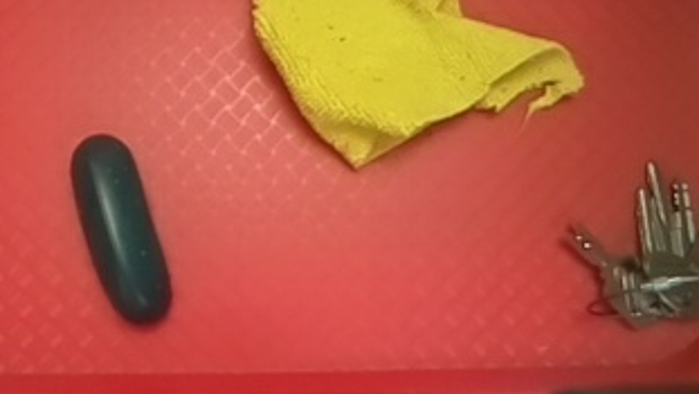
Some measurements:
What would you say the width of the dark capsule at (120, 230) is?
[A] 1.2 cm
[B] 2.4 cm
B
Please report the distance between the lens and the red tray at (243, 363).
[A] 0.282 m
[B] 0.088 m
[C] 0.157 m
A
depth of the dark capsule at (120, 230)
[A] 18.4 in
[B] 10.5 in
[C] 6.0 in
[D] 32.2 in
B
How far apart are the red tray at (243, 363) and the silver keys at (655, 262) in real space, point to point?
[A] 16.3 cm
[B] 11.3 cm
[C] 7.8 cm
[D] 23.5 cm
A
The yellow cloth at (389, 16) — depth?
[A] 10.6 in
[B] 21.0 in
A
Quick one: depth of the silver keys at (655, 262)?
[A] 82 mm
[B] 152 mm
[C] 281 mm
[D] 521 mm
C
